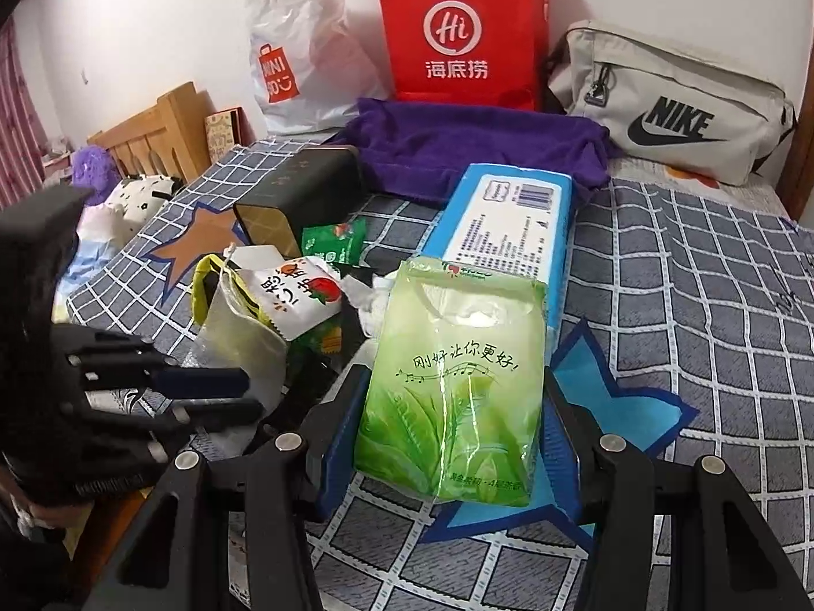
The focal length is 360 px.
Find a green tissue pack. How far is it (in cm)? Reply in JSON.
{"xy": [454, 396], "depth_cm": 9.6}
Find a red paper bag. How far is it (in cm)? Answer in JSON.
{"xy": [464, 17], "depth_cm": 38.7}
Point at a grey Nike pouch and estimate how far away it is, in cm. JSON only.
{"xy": [673, 103], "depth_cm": 34.5}
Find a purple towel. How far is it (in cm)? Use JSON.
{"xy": [415, 148], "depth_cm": 43.9}
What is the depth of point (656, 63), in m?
0.335
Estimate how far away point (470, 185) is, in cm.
27.0
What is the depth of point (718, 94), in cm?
31.7
